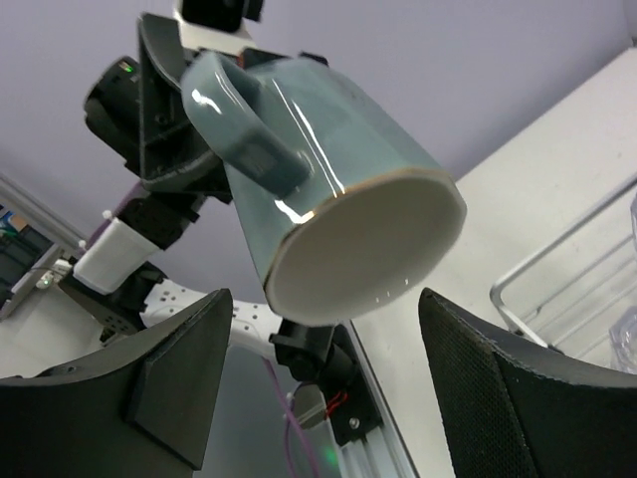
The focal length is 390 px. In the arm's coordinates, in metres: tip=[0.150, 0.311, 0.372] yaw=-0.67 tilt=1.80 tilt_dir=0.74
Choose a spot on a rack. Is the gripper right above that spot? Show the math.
Rack: at (560, 299)
Spot straight below the gripper: (322, 292)
Error right in the image ≈ 0.103 m
Error up in the image ≈ 0.241 m
Image right, in the arm's axes = (cos(yaw), sin(yaw)) = (cos(-0.67), sin(-0.67)) = (0.784, -0.621)
Image up, in the arm's axes = (-sin(yaw), cos(yaw)) = (0.621, 0.784)
Move = error right × image right + error up × image up = 0.103 × (0.784, -0.621) + 0.241 × (0.621, 0.784) = (0.230, 0.125) m
Goal = tip + move = (0.150, 0.311) + (0.230, 0.125) = (0.380, 0.436) m
Length of the move = √(0.230² + 0.125²) = 0.262 m
Lined up (within 0.02 m)? 0.262 ≥ 0.02, so no
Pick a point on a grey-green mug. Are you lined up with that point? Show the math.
Grey-green mug: at (350, 213)
Spot straight below the gripper: (322, 292)
Error right in the image ≈ 0.031 m
Error up in the image ≈ -0.012 m (as if seen from straight overhead; perspective puts the point's pixel above the landing spot)
Image right, in the arm's axes = (cos(yaw), sin(yaw)) = (cos(-0.67), sin(-0.67)) = (0.784, -0.621)
Image up, in the arm's axes = (-sin(yaw), cos(yaw)) = (0.621, 0.784)
Move = error right × image right + error up × image up = 0.031 × (0.784, -0.621) + (-0.012) × (0.621, 0.784) = (0.017, -0.029) m
Goal = tip + move = (0.150, 0.311) + (0.017, -0.029) = (0.167, 0.282) m
Length of the move = √(0.017² + (-0.029)²) = 0.034 m
Lined up (within 0.02 m)? 0.034 ≥ 0.02, so no
